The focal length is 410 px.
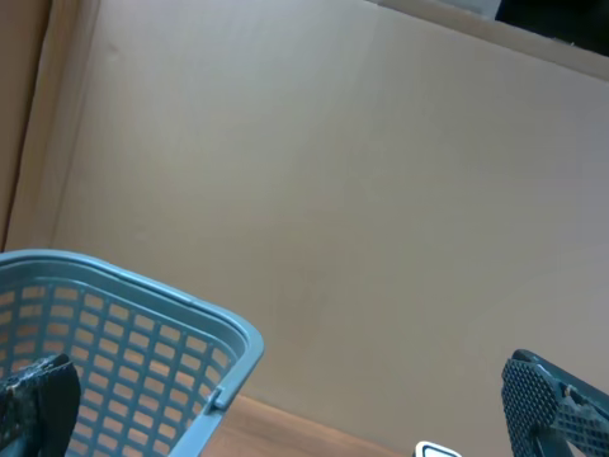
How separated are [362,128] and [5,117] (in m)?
0.584

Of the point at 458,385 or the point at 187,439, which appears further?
the point at 458,385

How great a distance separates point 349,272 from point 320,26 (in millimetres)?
438

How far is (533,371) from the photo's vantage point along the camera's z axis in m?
0.083

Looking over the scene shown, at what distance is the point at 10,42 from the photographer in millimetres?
603

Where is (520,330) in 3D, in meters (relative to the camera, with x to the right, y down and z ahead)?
(0.389, 0.184, 0.746)

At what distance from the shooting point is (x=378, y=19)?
0.700 metres

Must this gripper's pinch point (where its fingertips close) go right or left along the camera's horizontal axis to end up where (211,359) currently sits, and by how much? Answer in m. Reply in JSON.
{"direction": "left", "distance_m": 0.103}

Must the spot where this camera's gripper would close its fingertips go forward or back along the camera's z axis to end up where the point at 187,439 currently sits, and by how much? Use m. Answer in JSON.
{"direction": "forward", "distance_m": 0.175}

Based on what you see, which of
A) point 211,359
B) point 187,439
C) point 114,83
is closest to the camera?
point 187,439

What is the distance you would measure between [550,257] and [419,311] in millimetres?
243

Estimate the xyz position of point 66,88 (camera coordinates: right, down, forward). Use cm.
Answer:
(-44.7, -26.3, 75.6)

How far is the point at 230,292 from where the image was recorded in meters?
0.793

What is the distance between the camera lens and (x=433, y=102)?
0.709 m

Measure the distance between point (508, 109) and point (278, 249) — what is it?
0.464 metres

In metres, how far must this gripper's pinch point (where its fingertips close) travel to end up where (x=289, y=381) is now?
0.760

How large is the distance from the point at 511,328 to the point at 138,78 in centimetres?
82.2

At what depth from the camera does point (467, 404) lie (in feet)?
2.542

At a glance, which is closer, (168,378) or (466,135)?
(168,378)

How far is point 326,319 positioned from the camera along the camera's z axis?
781 mm

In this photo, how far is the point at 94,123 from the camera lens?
774 mm

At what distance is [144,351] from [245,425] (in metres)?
0.327

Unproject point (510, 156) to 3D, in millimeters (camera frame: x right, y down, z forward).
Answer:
(351, -122, 708)

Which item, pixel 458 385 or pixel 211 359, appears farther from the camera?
pixel 458 385

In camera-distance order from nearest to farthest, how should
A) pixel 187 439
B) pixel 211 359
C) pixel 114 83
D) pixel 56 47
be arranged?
pixel 187 439
pixel 211 359
pixel 56 47
pixel 114 83

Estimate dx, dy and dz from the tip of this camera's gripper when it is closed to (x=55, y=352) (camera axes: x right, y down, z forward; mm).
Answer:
(-312, 123, 412)

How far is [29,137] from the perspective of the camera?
701 millimetres
